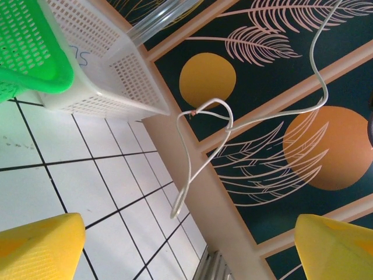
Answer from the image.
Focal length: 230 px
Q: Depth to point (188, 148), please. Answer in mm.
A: 729 mm
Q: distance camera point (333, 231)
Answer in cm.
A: 7.4 cm
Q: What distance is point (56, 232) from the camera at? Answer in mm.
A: 76 mm
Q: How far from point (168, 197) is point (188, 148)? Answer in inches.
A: 7.6 in
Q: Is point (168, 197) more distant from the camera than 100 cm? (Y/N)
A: N
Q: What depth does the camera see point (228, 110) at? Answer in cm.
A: 69.6 cm
